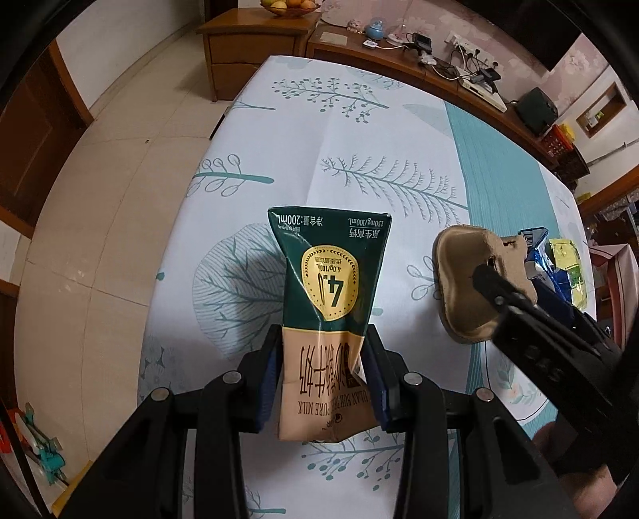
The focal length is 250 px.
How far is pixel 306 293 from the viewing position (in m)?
0.10

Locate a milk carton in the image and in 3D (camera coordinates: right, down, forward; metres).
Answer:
(328, 296), at (0.004, 0.010, 0.095)

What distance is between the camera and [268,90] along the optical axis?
0.665 ft

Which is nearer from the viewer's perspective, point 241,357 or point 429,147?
point 241,357

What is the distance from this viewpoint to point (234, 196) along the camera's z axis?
0.17 meters

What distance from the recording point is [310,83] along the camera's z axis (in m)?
0.21

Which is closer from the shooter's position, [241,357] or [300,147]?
[241,357]

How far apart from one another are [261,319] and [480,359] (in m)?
0.18

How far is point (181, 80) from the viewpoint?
3.403ft

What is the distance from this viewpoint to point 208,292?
0.479 feet

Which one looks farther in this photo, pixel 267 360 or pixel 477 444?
pixel 267 360

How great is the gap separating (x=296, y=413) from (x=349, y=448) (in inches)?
3.29

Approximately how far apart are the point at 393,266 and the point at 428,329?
0.177 feet

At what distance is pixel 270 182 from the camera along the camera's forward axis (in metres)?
0.17

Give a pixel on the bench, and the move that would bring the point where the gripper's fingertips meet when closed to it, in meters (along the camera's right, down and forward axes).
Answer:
(360, 132), offset (0.039, -0.163, 0.072)

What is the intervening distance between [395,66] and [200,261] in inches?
48.15

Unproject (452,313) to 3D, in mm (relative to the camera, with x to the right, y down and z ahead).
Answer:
(101, 33, 165)

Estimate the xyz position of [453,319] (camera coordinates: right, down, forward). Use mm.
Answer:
(102, 37, 165)

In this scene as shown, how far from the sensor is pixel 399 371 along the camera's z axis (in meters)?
0.08
